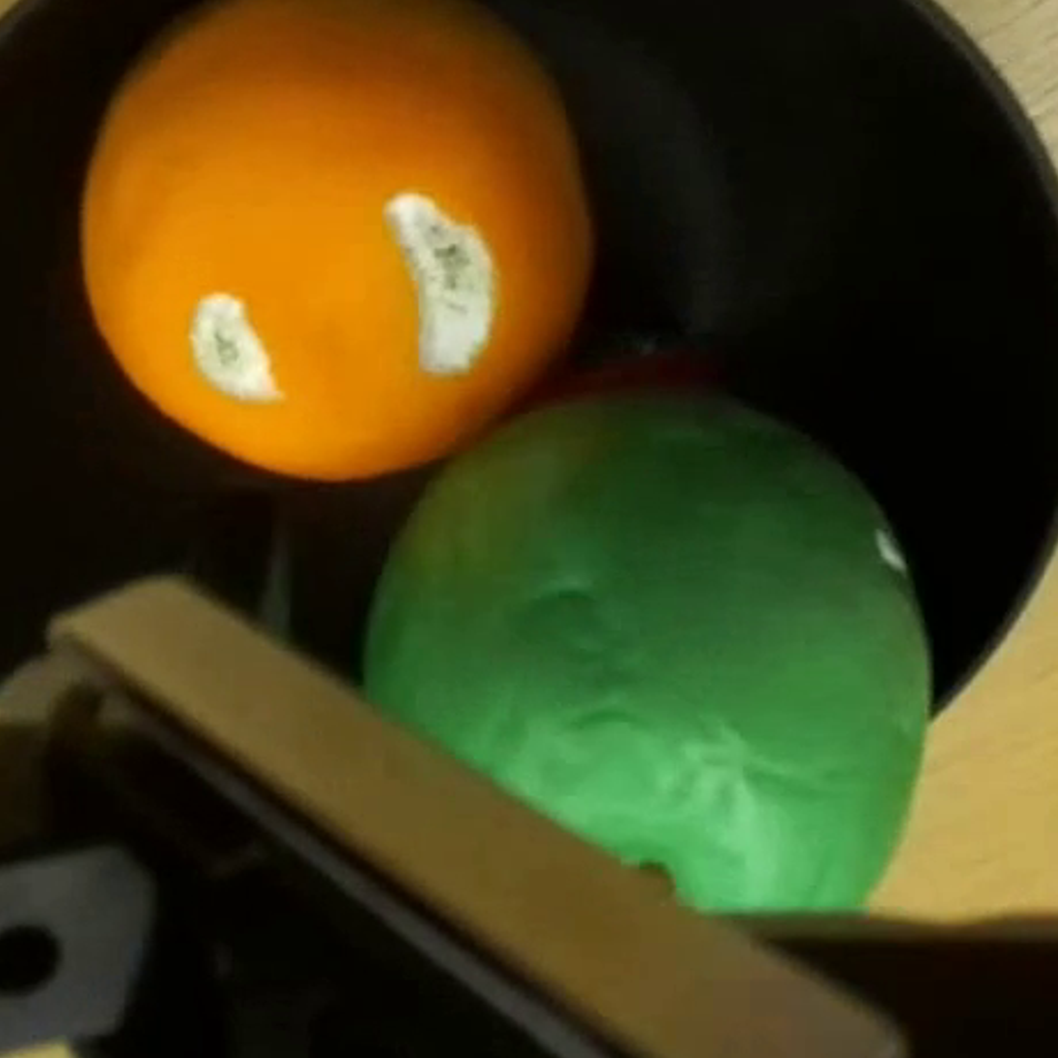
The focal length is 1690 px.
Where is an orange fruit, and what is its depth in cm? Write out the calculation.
Location: (336, 231)
Endpoints: (83, 284), (580, 167)
Size in pixels = √((580 − 83)² + (284 − 167)²) = 511 px
Real size ≈ 7.0 cm
Depth = focal length × real size ÷ size in pixels = 1690 × 7.0 ÷ 511 = 23.2 cm
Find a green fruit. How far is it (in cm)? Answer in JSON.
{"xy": [672, 622], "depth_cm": 20.2}
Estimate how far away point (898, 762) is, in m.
0.211
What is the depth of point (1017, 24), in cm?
27.5
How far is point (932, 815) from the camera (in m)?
0.365
